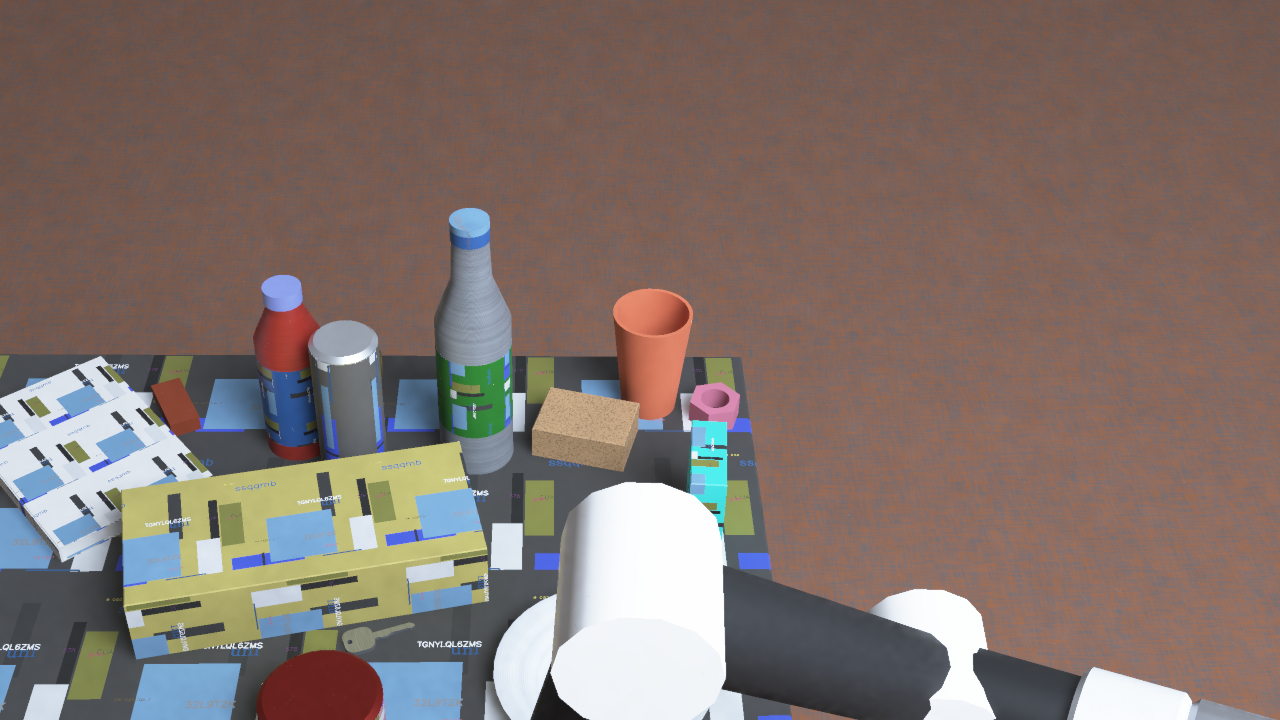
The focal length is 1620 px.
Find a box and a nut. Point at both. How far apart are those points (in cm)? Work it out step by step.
Box: pixel (585, 429), depth ≈ 132.6 cm
Nut: pixel (714, 399), depth ≈ 139.5 cm
Gap across the image ≈ 11.1 cm
Depth gap = 139.5 - 132.6 = 6.9 cm
Distance = √(gap across the image² + depth gap²) = √(11.1² + 6.9²) = 13.1 cm
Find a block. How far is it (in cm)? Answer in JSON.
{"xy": [176, 406], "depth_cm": 135.4}
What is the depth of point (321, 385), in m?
1.243
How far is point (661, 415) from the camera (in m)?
1.384
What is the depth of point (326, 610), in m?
1.180
